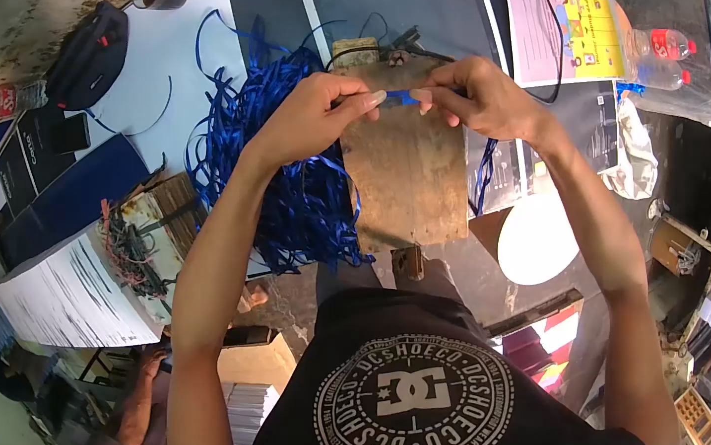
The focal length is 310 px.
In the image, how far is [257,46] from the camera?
1.275 feet

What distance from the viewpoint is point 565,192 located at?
25.8cm

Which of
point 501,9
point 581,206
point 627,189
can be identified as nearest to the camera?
point 581,206

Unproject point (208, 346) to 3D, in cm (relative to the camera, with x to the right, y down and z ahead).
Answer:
(-15.7, 13.4, 27.9)

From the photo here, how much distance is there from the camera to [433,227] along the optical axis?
0.411 meters

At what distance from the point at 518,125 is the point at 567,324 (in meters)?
2.341

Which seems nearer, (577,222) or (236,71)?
(577,222)

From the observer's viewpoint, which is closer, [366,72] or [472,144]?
[366,72]

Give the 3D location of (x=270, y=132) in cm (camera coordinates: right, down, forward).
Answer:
(-7.3, -7.7, 24.7)

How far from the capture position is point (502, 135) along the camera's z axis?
0.801 ft

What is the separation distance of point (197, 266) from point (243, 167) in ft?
0.352

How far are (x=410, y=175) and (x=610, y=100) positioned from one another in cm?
50.7

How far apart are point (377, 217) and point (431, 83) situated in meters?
0.192

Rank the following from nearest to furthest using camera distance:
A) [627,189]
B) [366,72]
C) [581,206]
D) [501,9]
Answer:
[581,206] < [366,72] < [501,9] < [627,189]

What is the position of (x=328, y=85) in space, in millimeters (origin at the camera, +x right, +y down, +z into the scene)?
(-26, -123, 256)

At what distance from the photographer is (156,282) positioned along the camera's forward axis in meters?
0.407

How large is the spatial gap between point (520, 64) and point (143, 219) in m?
0.652

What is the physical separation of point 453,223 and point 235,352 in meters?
1.734

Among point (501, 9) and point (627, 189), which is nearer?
point (501, 9)

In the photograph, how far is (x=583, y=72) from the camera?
15.97 inches

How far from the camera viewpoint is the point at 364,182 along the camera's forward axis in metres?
0.384

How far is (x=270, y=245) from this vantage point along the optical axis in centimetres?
51.4

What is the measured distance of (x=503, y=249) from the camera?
33.88 inches
